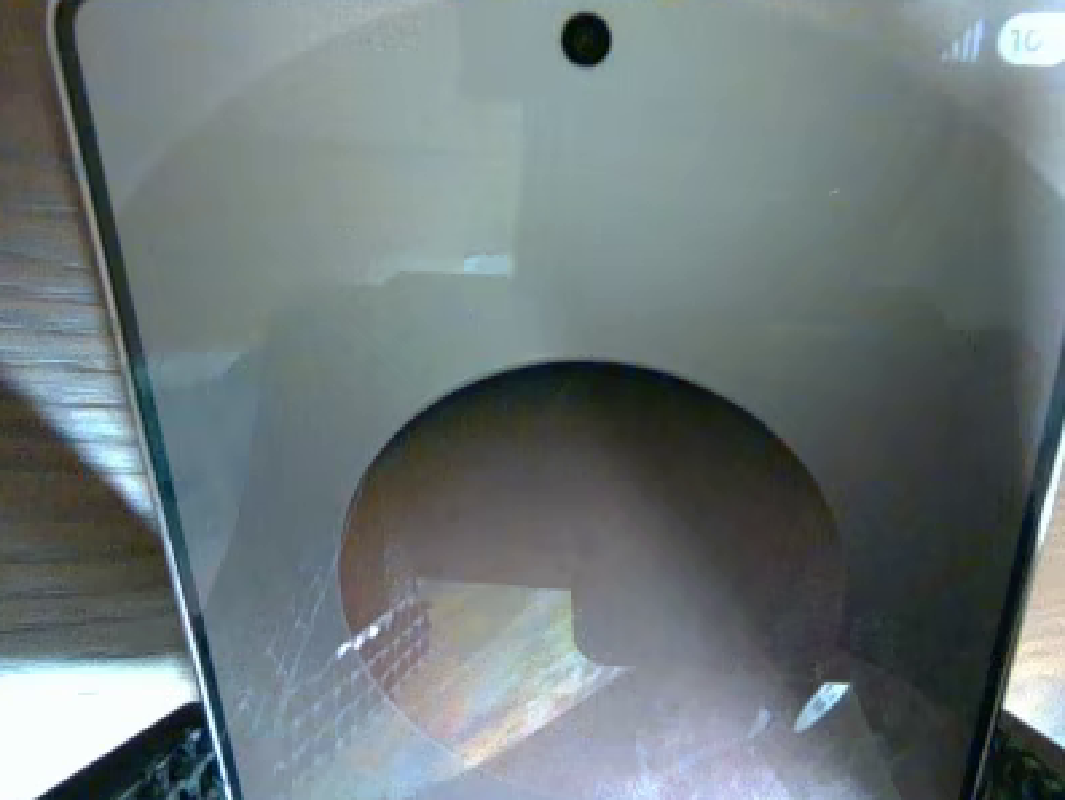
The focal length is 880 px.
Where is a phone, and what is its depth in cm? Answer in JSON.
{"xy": [602, 256], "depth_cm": 6.6}
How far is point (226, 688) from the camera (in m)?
0.084
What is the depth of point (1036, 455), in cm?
7.1
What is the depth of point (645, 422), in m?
0.072
